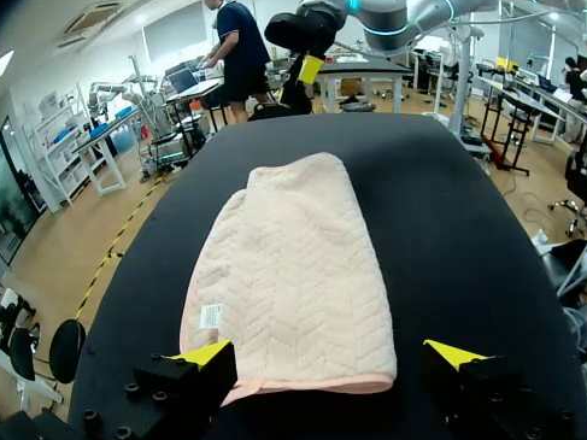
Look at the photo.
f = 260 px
Operator: Distance of the surface at column 353, row 97 from the lens?
Robot: It's roughly 2334mm from the lens.
Operator: Compute the depth of the surface at column 111, row 253 in camera coordinates.
Robot: Maybe 1548mm.
Operator: Less than 320mm from the camera: is that where the surface at column 347, row 300 is?
Robot: yep
Operator: For the log: distance between the surface at column 353, row 97 and the surface at column 504, row 83?
Robot: Roughly 1483mm.
